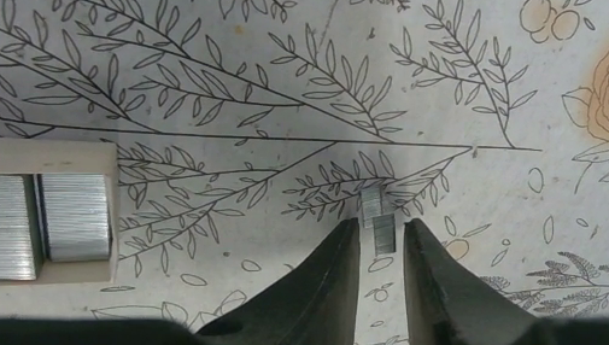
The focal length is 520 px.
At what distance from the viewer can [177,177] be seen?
0.130 metres

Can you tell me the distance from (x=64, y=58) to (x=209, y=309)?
79 millimetres

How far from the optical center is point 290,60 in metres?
0.119

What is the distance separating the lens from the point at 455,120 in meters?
0.137

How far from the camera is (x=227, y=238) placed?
0.143 m

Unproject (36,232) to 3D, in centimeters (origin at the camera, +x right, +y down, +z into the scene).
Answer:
(-5.6, 1.3, 12.0)

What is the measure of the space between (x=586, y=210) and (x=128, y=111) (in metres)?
0.145

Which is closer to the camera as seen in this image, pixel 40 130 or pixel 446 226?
pixel 40 130

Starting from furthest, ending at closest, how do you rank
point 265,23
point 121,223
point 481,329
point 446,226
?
point 446,226 → point 121,223 → point 265,23 → point 481,329

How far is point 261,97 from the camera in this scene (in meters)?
0.123

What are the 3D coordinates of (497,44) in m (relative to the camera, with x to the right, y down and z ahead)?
(0.049, -0.033, 0.126)

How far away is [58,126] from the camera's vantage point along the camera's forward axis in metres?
0.118

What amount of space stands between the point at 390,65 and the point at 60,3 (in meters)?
0.069

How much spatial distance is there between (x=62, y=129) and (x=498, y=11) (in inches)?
4.05

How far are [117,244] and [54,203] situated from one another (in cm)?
1.5

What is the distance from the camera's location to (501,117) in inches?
5.47

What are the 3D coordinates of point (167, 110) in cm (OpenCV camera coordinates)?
(-3.0, -1.4, 12.0)

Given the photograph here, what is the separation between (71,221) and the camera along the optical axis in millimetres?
121

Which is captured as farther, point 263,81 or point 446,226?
point 446,226

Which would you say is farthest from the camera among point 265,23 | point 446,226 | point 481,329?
point 446,226

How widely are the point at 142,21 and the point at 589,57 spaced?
0.113 m

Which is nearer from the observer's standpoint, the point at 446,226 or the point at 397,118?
the point at 397,118

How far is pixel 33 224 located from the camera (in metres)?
0.117
